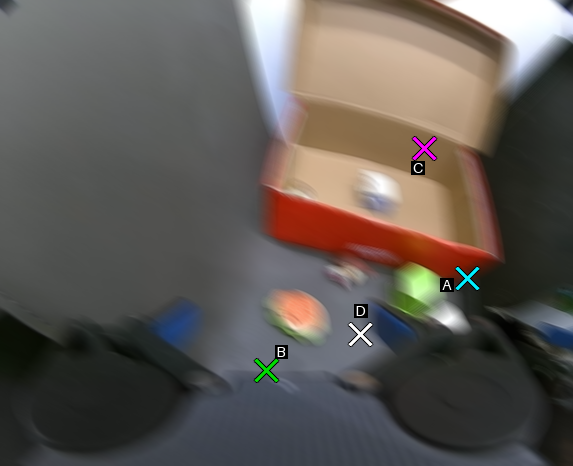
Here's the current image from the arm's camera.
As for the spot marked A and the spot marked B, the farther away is the spot marked A.
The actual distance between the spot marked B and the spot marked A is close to 352 millimetres.
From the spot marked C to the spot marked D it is 320 millimetres.
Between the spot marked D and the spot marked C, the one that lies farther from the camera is the spot marked C.
